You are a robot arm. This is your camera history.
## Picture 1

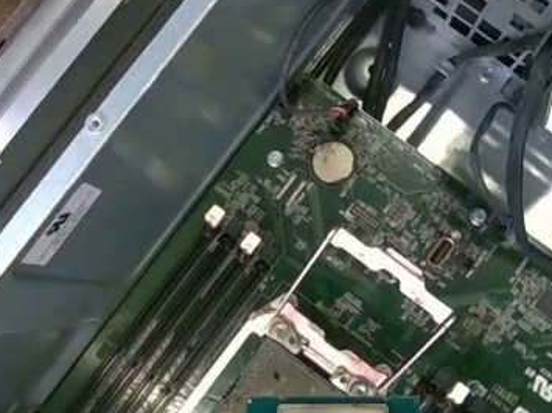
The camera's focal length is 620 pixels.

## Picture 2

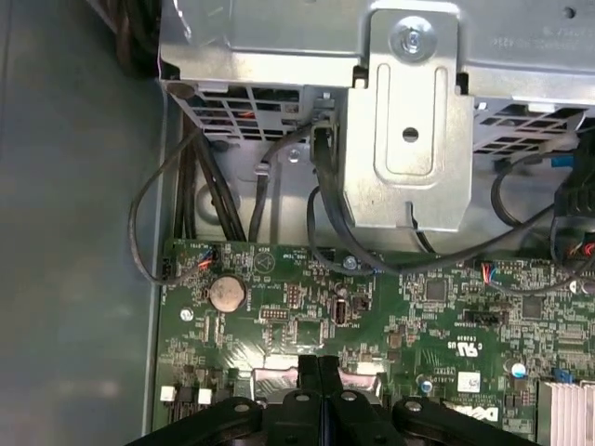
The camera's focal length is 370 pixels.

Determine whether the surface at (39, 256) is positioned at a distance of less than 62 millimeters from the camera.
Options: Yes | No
No
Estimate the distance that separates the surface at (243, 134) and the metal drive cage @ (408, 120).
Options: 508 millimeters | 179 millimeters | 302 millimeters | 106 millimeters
106 millimeters
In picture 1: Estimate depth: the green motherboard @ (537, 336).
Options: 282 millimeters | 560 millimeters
282 millimeters
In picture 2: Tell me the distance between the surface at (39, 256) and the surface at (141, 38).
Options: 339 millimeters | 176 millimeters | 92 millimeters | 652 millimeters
92 millimeters
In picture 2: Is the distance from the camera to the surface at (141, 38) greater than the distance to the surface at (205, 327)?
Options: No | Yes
No
